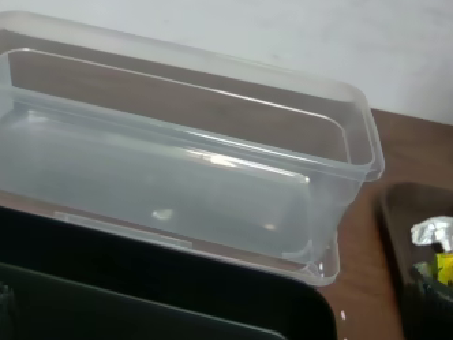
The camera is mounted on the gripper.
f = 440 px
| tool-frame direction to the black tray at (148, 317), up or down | down |
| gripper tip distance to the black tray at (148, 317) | 19.9 cm |
